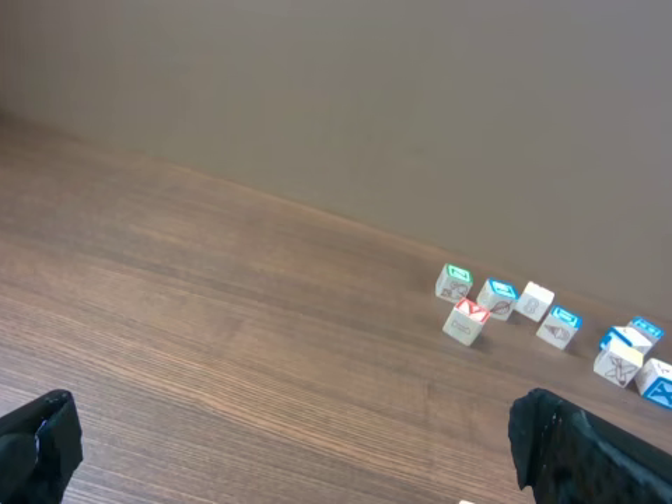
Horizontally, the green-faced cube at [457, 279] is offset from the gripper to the right.
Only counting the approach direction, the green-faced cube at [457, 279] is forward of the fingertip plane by 36 cm.
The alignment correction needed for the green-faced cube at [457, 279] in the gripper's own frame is 17 cm to the right and 17 cm down.
